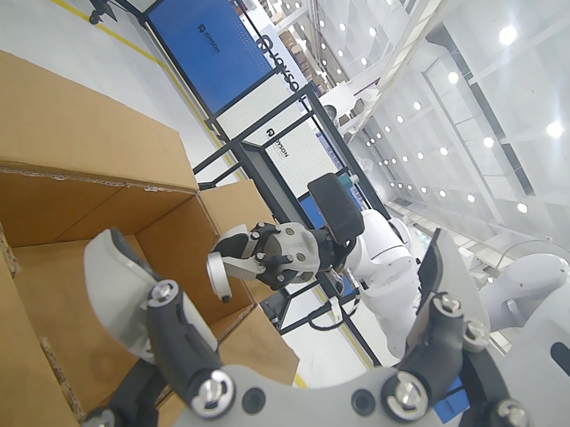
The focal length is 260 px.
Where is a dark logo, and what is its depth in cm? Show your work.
Position in the image: (202, 28)
Edges: (199, 24), (217, 53)
Size in the image = √((217 − 199)² + (53 − 24)²) = 34 px
Physical size ≈ 38.9 cm
Depth = focal length × physical size ÷ size in the image = 260 × 38.9 ÷ 34 = 297.5 cm
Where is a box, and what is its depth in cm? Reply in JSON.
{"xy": [74, 164], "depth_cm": 24.3}
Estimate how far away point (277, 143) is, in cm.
302.2
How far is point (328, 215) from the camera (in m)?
0.244
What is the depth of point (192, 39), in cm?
283.8
